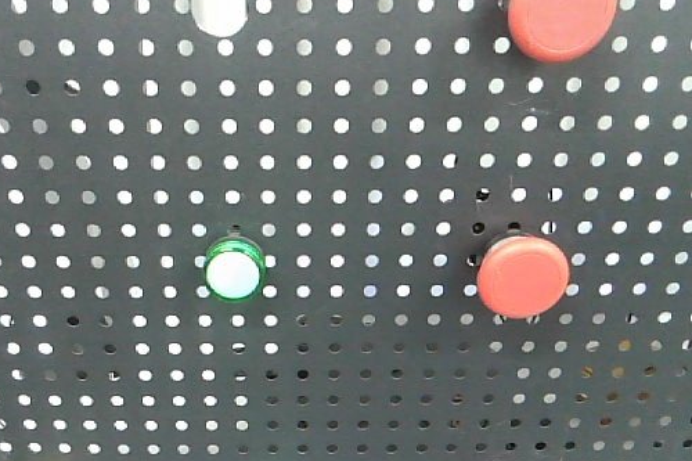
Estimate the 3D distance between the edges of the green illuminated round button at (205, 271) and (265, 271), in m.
0.026
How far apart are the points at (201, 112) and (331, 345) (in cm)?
12.7
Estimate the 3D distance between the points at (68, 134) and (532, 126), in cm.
19.7
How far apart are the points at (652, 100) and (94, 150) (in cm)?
23.6
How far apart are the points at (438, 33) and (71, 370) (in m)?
0.232
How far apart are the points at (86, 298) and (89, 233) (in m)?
0.033
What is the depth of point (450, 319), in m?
0.328
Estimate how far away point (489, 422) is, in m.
0.358
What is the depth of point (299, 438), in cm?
36.0
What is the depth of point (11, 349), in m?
0.338
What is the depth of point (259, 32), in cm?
27.1
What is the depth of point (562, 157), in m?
0.296
